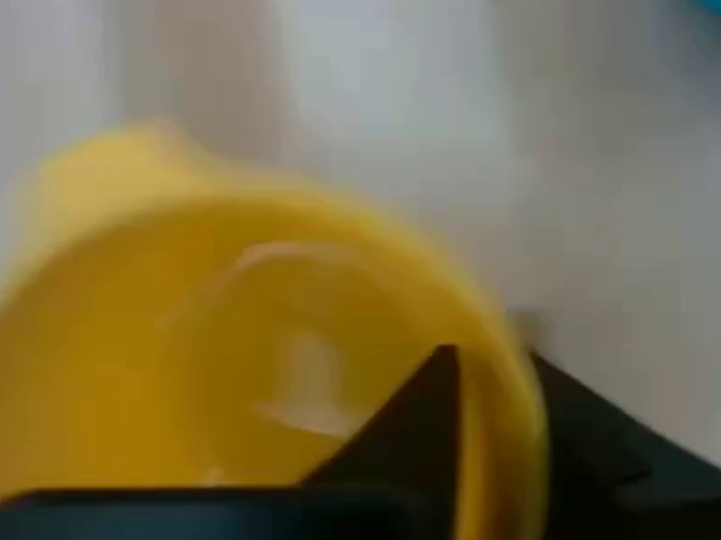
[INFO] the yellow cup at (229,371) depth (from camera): 12.6 cm
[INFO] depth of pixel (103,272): 11.3 cm
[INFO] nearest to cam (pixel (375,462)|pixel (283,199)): pixel (375,462)
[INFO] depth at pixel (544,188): 11.5 cm
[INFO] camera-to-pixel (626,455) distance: 6.2 cm
